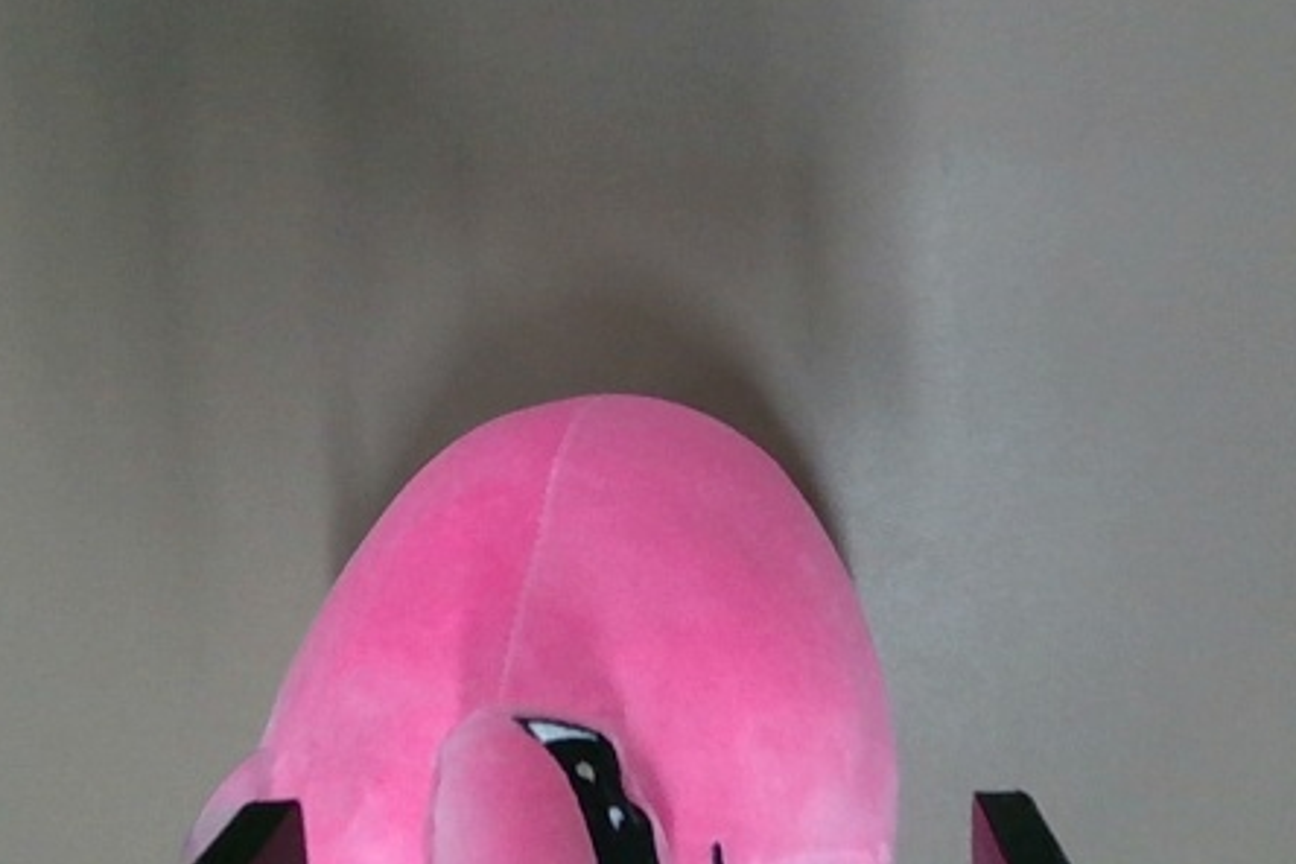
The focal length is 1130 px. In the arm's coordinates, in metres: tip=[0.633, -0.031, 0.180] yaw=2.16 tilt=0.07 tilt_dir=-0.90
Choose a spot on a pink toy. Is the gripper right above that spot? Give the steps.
Pink toy: at (576, 737)
Spot straight below the gripper: (681, 663)
Offset right in the image: about -0.015 m
Offset up in the image: about -0.003 m
Image right, in the arm's axes = (cos(yaw), sin(yaw)) = (cos(2.16), sin(2.16)) = (-0.556, 0.831)
Image up, in the arm's axes = (-sin(yaw), cos(yaw)) = (-0.831, -0.556)
Move = offset right * image right + offset up * image up = -0.015 * (-0.556, 0.831) + (-0.003) * (-0.831, -0.556) = (0.011, -0.011) m
Target = tip + move = (0.633, -0.031) + (0.011, -0.011) = (0.644, -0.042) m
Length of the move = sqrt(0.011^2 + (-0.011)^2) = 0.016 m
Lined up (within 0.02 m)? 0.016 < 0.02, so yes
